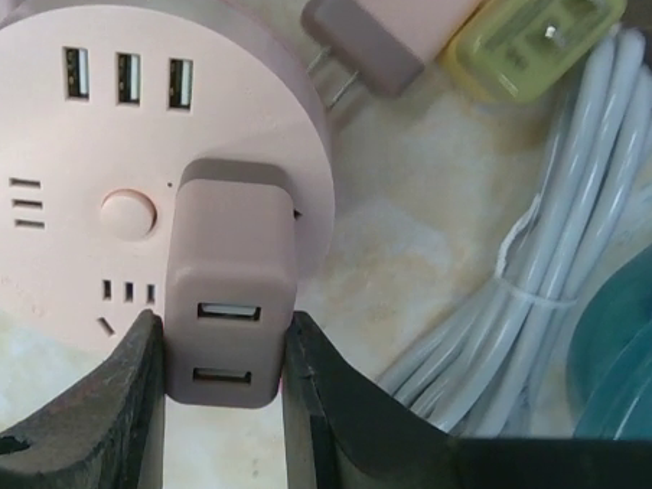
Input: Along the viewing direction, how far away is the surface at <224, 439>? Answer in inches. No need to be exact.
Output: I'd say 10 in.
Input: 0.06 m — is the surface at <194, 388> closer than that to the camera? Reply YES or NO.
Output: NO
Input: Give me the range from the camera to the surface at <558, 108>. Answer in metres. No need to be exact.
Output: Roughly 0.21 m.
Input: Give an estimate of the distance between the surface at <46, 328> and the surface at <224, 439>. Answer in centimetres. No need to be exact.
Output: Around 10 cm.
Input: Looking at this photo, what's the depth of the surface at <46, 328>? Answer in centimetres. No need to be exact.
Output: Roughly 18 cm.
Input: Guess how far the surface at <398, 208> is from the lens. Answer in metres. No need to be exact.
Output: I'd estimate 0.23 m.
